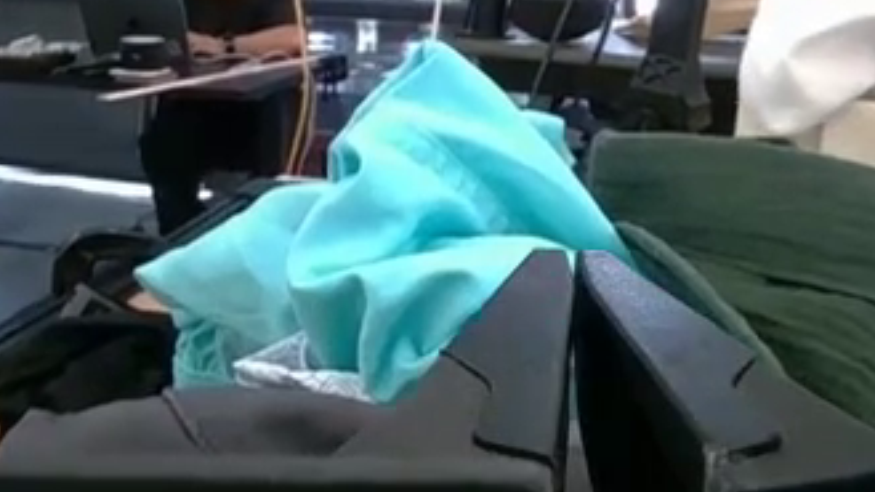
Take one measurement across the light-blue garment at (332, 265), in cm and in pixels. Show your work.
Physical span: about 17.0 cm
Endpoints: (177, 356), (563, 130)
Span in pixels = sqrt((563 - 177)^2 + (356 - 130)^2) = 447 px
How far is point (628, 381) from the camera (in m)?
0.075
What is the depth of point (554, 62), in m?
1.126
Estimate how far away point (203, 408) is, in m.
0.206
